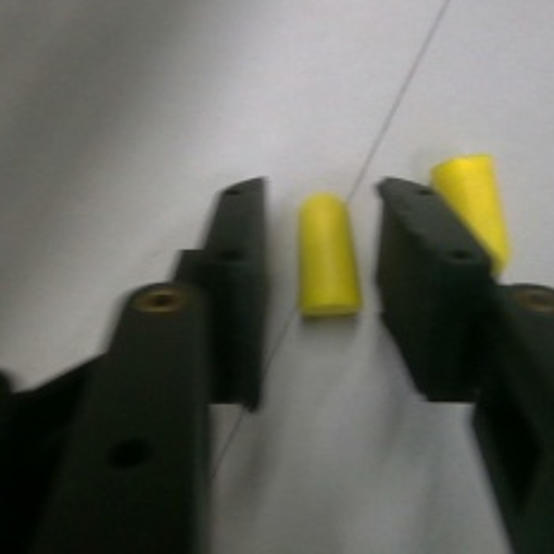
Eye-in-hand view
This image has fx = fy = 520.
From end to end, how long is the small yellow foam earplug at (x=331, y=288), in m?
~0.024 m
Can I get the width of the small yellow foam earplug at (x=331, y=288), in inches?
~0.4 in
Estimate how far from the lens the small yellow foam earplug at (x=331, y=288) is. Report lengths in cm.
~9.6 cm
